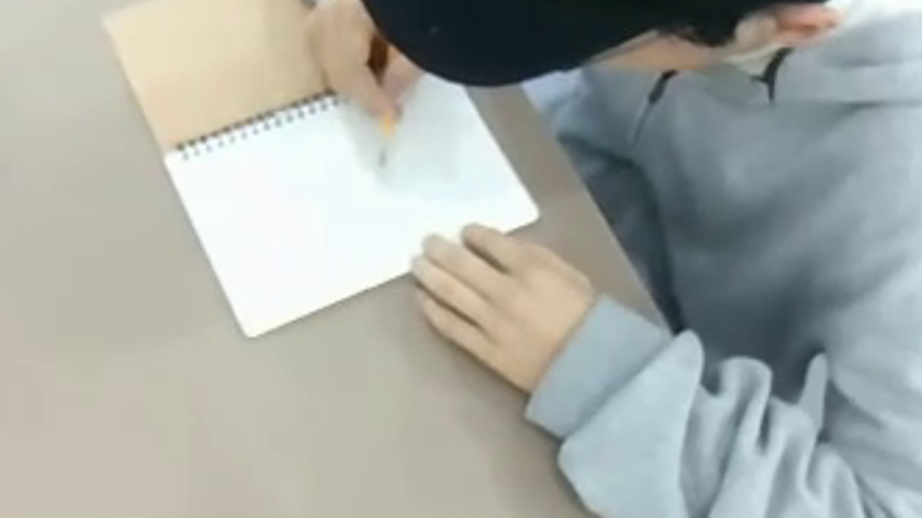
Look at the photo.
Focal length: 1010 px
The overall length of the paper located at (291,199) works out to 206 millimetres.
